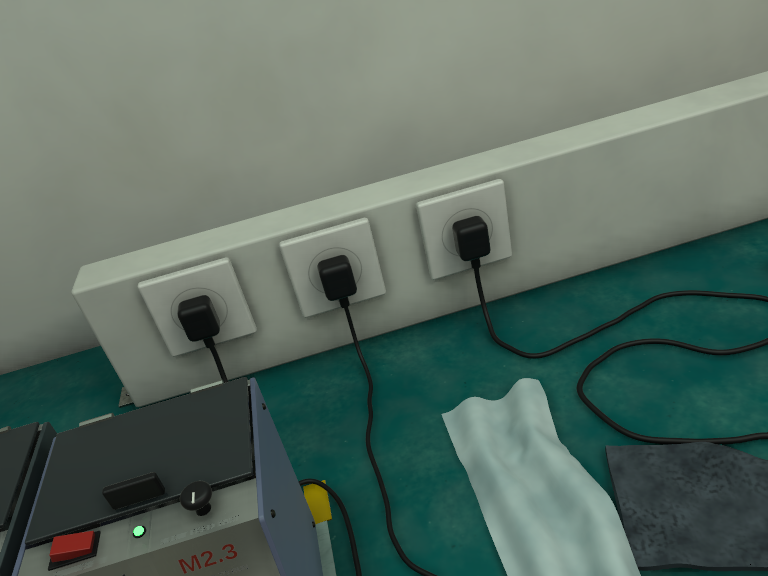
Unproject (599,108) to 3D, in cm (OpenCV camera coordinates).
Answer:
(25.0, -20.8, 76.2)

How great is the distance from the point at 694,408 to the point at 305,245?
1.149 feet

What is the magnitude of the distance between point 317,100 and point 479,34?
0.602 feet

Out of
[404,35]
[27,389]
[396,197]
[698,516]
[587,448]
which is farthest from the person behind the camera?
[27,389]

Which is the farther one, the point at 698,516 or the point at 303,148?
the point at 303,148

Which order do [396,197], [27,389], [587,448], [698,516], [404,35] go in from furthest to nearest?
1. [27,389]
2. [404,35]
3. [396,197]
4. [587,448]
5. [698,516]

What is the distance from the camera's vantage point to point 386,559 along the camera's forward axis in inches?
18.17

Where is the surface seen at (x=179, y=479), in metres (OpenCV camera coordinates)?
(-0.109, 0.102, 0.349)

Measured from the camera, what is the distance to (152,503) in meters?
0.340

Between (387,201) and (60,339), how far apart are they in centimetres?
43.9

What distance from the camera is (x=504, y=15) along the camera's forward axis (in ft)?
2.247

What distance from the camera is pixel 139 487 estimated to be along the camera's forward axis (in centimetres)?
33.6

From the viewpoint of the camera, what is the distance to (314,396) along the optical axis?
619mm

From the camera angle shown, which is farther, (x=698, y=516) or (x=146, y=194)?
(x=146, y=194)

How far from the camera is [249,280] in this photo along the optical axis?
610mm

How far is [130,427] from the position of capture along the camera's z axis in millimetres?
393

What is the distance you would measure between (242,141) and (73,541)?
0.463 meters

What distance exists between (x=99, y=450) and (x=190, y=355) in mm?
259

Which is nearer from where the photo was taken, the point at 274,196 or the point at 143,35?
the point at 143,35

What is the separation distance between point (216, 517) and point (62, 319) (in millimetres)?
519

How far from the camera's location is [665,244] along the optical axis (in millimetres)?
691

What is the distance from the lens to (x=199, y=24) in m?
0.629

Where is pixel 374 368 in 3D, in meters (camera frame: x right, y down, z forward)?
(-0.009, 0.078, 0.635)
